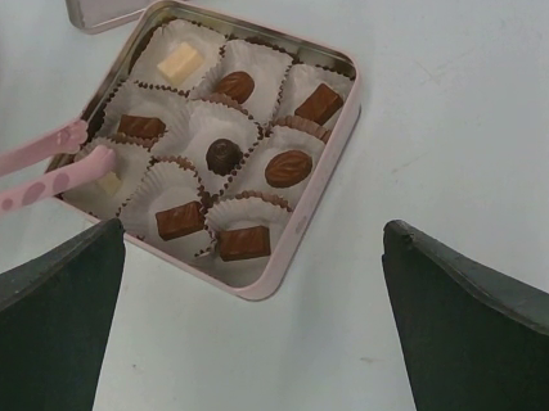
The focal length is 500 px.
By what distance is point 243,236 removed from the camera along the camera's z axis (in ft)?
1.163

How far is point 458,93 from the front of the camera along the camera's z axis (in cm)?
38.2

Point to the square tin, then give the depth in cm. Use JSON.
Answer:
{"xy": [316, 193], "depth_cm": 35.0}

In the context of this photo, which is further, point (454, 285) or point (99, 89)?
point (99, 89)

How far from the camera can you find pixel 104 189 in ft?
1.281

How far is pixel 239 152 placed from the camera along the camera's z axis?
1.236 feet

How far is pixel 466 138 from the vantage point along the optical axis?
1.217 ft

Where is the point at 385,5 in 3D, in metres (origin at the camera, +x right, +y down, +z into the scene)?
(0.092, -0.168, 0.414)

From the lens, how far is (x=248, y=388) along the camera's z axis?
344mm

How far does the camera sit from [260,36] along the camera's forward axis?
0.380 metres

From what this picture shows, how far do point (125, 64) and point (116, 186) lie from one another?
96 millimetres

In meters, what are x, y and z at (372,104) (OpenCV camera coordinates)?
(0.076, -0.079, 0.390)

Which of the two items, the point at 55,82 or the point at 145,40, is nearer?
the point at 145,40

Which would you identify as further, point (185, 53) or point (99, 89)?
point (185, 53)

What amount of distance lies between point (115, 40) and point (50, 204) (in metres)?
0.161

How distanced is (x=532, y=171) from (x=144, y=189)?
0.278 metres

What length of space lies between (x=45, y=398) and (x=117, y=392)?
0.929 feet

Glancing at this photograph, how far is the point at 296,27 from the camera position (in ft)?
1.381
